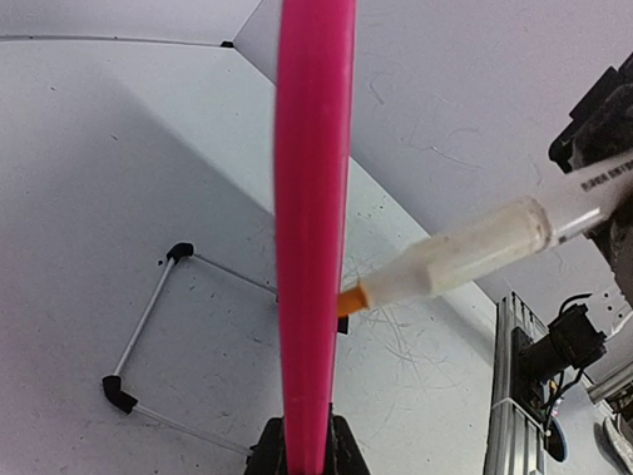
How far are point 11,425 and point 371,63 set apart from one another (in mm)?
740

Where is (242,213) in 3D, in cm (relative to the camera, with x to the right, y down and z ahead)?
(-7.7, -2.5, 44.1)

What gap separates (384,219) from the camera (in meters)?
0.660

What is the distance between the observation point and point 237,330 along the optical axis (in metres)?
0.331

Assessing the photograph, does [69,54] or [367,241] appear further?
[367,241]

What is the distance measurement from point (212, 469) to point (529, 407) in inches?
18.41

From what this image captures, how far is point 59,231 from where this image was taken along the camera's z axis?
27.7cm

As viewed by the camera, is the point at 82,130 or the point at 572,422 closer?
the point at 82,130

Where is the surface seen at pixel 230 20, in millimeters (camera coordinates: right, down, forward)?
(-168, -421, 746)

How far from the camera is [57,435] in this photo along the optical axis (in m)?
0.189

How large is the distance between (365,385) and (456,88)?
534mm

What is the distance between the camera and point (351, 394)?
1.187 ft

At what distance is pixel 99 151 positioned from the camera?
14.14 inches

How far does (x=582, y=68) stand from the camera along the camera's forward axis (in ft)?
1.915

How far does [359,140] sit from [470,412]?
0.514 metres

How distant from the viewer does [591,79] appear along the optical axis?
583 mm

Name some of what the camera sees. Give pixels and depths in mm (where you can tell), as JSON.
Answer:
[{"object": "thin wire stand", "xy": [146, 320]}, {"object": "white marker", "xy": [484, 247], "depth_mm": 57}]

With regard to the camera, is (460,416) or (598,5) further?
(598,5)
